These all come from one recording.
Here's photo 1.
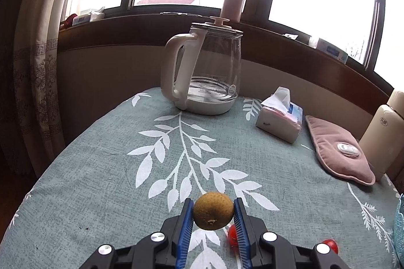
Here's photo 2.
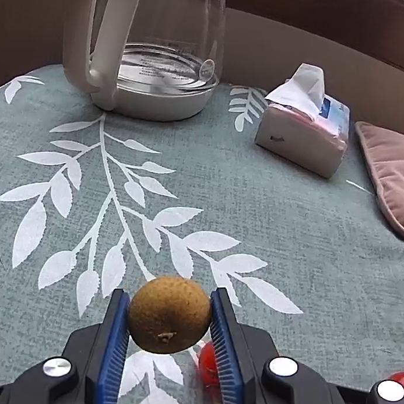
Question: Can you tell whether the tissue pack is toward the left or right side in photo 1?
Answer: Right

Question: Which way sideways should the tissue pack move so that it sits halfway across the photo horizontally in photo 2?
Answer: Left

